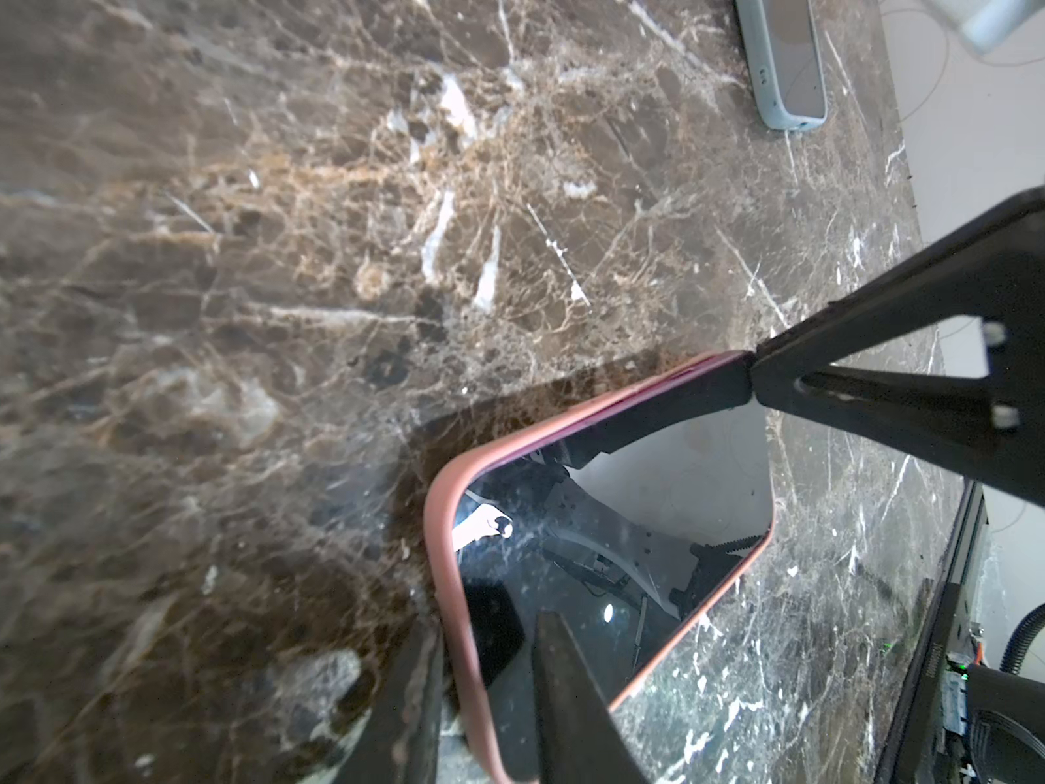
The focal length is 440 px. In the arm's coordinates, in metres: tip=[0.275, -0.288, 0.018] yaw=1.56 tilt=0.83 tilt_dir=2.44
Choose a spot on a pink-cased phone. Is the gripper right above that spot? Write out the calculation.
Pink-cased phone: pixel (490, 455)
Where the gripper would land: (483, 646)
Gap right in the image ≈ -0.001 m
Gap up in the image ≈ 0.038 m
Image right, in the arm's axes = (cos(yaw), sin(yaw)) = (cos(1.56), sin(1.56)) = (0.011, 1.000)
Image up, in the arm's axes = (-sin(yaw), cos(yaw)) = (-1.000, 0.011)
Move = gap right × image right + gap up × image up = -0.001 × (0.011, 1.000) + 0.038 × (-1.000, 0.011) = (-0.038, -0.001) m
Goal = tip + move = (0.275, -0.288) + (-0.038, -0.001) = (0.237, -0.289) m
Distance to move = √((-0.038)² + (-0.001)²) = 0.038 m
Lined up (within 0.02 m)? 0.038 ≥ 0.02, so no
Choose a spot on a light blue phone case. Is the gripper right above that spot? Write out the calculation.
Light blue phone case: pixel (760, 53)
Where the gripper would land: (483, 646)
Gap right in the image ≈ 0.167 m
Gap up in the image ≈ 0.222 m
Image right, in the arm's axes = (cos(yaw), sin(yaw)) = (cos(1.56), sin(1.56)) = (0.011, 1.000)
Image up, in the arm's axes = (-sin(yaw), cos(yaw)) = (-1.000, 0.011)
Move = gap right × image right + gap up × image up = 0.167 × (0.011, 1.000) + 0.222 × (-1.000, 0.011) = (-0.220, 0.169) m
Goal = tip + move = (0.275, -0.288) + (-0.220, 0.169) = (0.055, -0.119) m
Distance to move = √((-0.220)² + 0.169²) = 0.277 m
Lined up (within 0.02 m)? 0.277 ≥ 0.02, so no
